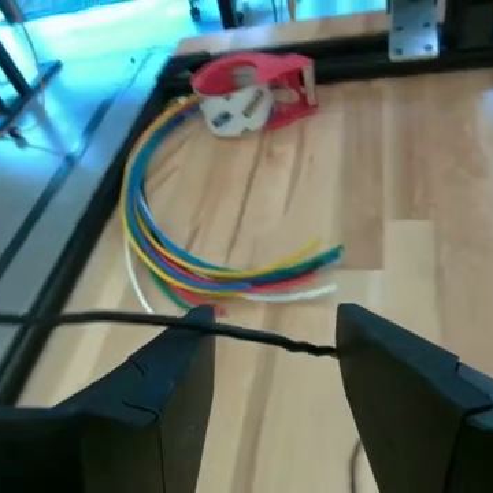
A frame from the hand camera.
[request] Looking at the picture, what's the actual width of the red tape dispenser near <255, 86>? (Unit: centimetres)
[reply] About 8.5 centimetres
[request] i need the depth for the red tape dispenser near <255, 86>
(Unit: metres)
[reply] About 0.466 metres
